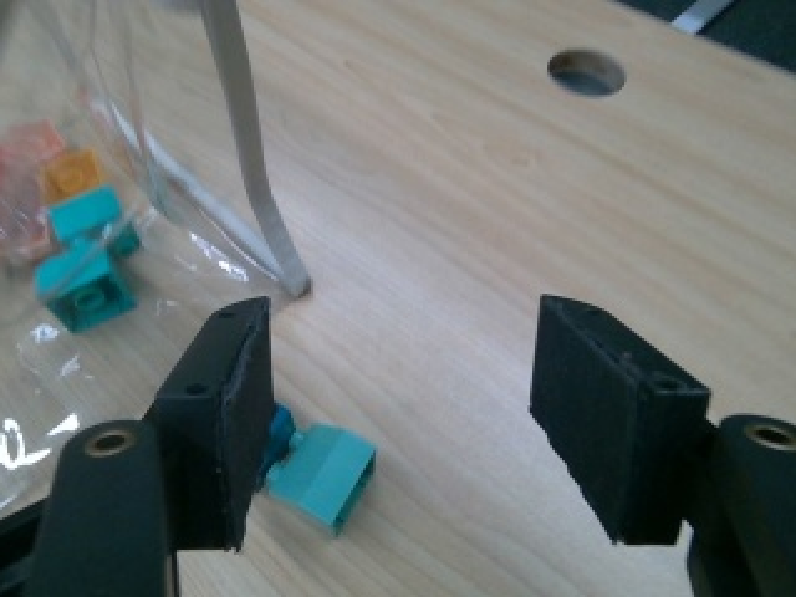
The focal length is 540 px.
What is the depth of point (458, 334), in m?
0.25
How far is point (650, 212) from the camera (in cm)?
28.6
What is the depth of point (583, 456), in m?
0.08
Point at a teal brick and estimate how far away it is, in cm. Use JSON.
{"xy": [319, 471], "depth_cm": 18.8}
